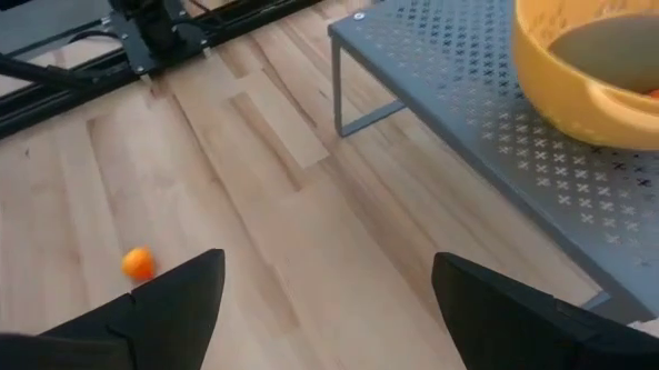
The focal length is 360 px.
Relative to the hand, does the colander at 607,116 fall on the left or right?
Right.
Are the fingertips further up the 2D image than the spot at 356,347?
Yes.
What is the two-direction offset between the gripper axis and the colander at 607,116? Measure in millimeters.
Right by 128mm / up by 36mm.
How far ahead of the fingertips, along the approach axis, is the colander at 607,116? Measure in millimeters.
69mm.
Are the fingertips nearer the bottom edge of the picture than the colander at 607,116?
Yes.
